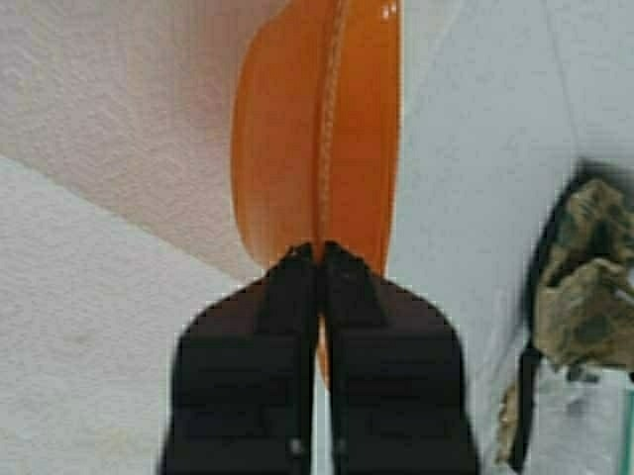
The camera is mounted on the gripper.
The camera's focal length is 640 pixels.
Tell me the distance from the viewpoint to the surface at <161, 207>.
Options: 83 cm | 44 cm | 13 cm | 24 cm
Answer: 24 cm
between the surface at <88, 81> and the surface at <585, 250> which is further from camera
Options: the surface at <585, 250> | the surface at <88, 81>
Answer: the surface at <585, 250>
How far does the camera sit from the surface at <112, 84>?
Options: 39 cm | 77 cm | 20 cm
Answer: 20 cm
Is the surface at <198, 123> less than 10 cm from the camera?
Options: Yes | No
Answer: No
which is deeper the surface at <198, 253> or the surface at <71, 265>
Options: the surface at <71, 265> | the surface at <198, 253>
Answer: the surface at <198, 253>
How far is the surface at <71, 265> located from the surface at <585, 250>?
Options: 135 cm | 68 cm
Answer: 68 cm
